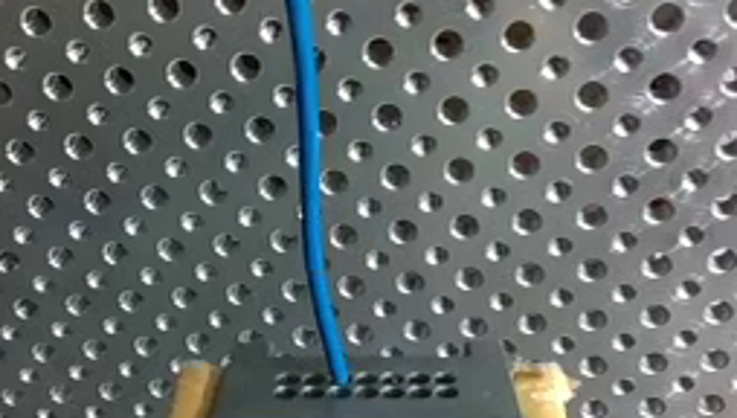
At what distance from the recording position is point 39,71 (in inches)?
10.66

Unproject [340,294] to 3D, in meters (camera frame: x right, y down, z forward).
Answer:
(-0.010, 0.030, 0.301)

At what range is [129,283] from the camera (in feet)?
1.004

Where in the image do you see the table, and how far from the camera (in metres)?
(680, 190), 0.272 metres

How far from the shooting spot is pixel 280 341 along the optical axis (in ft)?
1.025

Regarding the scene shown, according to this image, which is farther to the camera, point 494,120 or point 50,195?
point 50,195

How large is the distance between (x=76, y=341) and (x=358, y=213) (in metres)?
0.120

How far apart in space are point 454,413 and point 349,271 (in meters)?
0.184

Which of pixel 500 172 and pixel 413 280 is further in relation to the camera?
pixel 413 280

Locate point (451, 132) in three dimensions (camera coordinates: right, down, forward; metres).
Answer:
(0.025, -0.023, 0.269)

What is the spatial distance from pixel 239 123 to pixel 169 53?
29mm

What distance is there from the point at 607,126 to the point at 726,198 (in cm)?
4.8

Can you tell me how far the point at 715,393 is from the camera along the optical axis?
1.010ft

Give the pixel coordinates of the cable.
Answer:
(309, 161)

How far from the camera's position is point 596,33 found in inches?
9.98

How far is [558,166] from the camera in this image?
0.891ft

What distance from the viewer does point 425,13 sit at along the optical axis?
0.829ft

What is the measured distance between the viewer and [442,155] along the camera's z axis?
0.895 ft
